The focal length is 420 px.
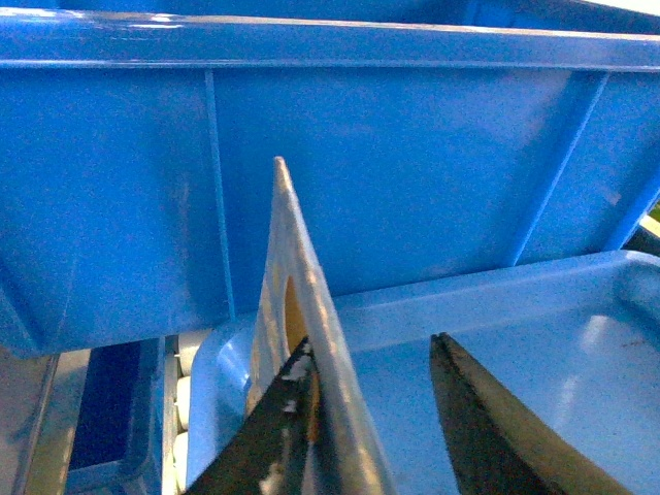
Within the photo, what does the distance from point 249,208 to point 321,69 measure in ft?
0.23

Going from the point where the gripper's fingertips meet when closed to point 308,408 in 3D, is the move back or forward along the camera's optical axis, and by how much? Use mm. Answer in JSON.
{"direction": "back", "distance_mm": 20}

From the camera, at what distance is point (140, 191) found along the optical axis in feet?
0.57

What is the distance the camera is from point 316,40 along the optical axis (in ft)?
0.50

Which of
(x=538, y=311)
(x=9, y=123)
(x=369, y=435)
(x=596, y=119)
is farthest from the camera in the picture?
(x=538, y=311)

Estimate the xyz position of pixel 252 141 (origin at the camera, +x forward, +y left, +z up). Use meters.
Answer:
(0.174, 0.037, 0.048)

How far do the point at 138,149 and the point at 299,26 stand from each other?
3.04 inches

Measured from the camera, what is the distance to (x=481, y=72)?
0.19 metres

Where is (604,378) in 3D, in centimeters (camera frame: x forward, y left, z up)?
(25.0, -16.1, -7.5)

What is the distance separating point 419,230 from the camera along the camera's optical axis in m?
0.24

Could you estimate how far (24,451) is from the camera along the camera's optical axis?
19.0 centimetres

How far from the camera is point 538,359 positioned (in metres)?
0.26

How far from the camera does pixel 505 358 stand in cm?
25.6

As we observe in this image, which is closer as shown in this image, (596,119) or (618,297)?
(596,119)

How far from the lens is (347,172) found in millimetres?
201

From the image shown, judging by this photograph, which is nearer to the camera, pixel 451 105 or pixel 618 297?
pixel 451 105

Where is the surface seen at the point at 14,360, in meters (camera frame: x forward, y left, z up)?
(0.216, 0.171, -0.055)

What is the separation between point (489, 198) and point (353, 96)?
0.365ft

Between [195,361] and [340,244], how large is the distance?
9.7cm

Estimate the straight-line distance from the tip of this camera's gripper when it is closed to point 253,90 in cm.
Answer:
11.4

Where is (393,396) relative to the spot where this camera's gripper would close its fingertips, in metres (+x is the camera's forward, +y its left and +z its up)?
(0.128, -0.020, -0.055)

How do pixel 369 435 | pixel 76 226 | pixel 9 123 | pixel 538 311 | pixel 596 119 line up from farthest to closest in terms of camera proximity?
pixel 538 311
pixel 596 119
pixel 76 226
pixel 9 123
pixel 369 435

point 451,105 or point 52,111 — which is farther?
point 451,105

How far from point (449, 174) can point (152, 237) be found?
0.15 meters

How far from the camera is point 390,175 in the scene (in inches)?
8.29

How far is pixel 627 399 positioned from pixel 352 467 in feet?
0.80

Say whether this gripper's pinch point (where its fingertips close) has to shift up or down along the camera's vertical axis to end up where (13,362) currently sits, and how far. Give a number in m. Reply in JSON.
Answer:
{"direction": "down", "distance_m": 0.033}
